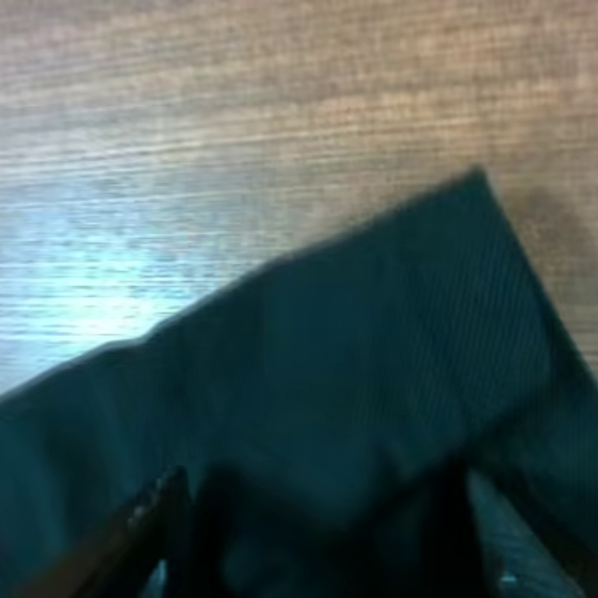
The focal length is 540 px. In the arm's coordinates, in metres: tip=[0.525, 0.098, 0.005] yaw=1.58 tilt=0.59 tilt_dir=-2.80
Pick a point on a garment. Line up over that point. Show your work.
Garment: pixel (374, 364)
Going straight down, the gripper lands at: (356, 479)
Offset right in the picture ≈ 0.004 m
Offset up in the picture ≈ 0.023 m
Picture right, in the arm's axes = (cos(yaw), sin(yaw)) = (cos(1.58), sin(1.58)) = (-0.009, 1.000)
Picture up, in the arm's axes = (-sin(yaw), cos(yaw)) = (-1.000, -0.009)
Move = offset right × picture right + offset up × picture up = 0.004 × (-0.009, 1.000) + 0.023 × (-1.000, -0.009) = (-0.023, 0.004) m
Goal = tip + move = (0.525, 0.098) + (-0.023, 0.004) = (0.502, 0.102) m
Length of the move = √((-0.023)² + 0.004²) = 0.023 m
Lined up already (within 0.02 m)? 0.023 ≥ 0.02, so no
